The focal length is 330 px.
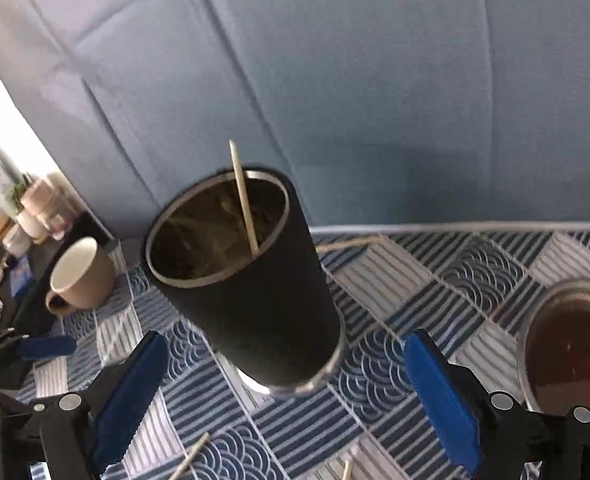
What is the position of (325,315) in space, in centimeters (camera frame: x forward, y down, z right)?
(24.0, 5.6, 2.3)

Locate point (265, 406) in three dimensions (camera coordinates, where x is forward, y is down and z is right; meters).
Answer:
(0.262, 0.147, -0.025)

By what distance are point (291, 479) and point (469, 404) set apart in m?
0.209

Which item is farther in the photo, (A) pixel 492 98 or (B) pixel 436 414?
(A) pixel 492 98

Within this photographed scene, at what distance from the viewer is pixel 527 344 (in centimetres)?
19.3

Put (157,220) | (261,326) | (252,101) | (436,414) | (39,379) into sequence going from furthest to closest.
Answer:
(39,379) → (252,101) → (157,220) → (261,326) → (436,414)

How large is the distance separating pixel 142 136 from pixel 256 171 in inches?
7.91

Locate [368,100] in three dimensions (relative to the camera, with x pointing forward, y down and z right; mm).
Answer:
(248, -115, 62)

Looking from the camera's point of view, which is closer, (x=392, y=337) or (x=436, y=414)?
(x=436, y=414)

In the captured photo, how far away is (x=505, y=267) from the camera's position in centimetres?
28.1

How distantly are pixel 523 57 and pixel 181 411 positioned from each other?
0.431 meters

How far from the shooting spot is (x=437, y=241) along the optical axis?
32.9 cm

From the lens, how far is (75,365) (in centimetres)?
34.5

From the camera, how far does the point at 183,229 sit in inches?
9.01

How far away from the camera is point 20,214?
1.438 ft

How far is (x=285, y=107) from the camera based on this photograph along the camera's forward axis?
0.889 ft

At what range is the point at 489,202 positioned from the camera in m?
0.291

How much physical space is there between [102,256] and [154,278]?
29.9 cm

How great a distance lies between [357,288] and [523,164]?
0.208m

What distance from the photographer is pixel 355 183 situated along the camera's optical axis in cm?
32.1

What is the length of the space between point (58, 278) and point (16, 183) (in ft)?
0.939

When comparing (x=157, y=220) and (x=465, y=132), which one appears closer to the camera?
(x=157, y=220)

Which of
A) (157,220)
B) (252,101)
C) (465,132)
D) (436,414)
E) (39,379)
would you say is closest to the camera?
(436,414)
